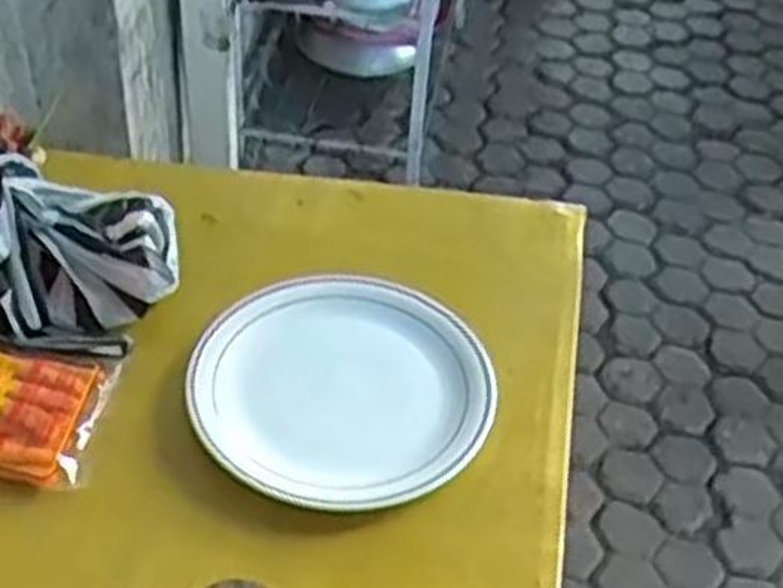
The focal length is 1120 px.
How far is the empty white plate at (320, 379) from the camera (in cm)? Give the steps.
Opposite edges: (183, 393), (498, 393)
Actual size ≈ 23.3 cm
Size in the image = 498 − 183 = 315 px
Distance from the camera = focal length × actual size ÷ size in the image = 1120 × 23.3 ÷ 315 = 82.8 cm
